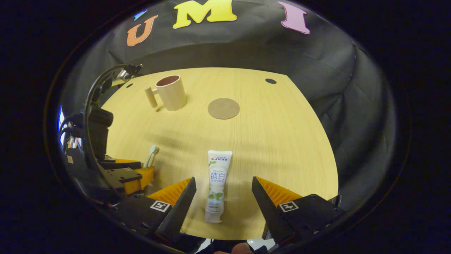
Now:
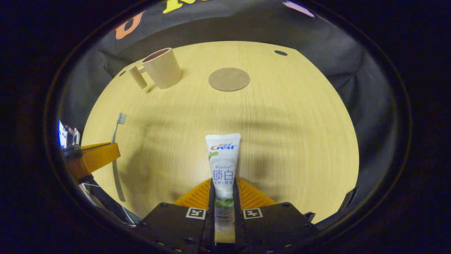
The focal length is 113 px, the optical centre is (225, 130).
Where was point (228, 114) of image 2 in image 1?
[221, 137]
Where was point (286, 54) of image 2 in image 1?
[275, 82]
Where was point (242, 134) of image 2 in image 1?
[230, 152]
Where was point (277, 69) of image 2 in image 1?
[264, 99]
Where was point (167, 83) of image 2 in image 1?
[175, 106]
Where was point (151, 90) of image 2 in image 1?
[160, 110]
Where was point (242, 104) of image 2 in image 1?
[232, 130]
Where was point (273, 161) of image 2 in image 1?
[252, 172]
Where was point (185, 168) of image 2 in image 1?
[187, 174]
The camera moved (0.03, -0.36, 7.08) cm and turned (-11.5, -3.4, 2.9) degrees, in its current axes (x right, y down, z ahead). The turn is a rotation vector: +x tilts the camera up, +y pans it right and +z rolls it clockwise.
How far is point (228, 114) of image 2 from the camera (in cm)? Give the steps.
Match in image 1: (221, 137)
Lens distortion: small
With the camera's turn undone = (221, 137) rotated by (11.5, 3.4, -2.9) degrees = (228, 114)
Parallax in x = 228 - 228 = 0 px, too small to triangulate
Depth by eye ~ 19.0 cm
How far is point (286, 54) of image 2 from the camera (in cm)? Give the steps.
Match in image 1: (275, 82)
Lens distortion: too large to triangulate
Depth by eye ~ 28.6 cm
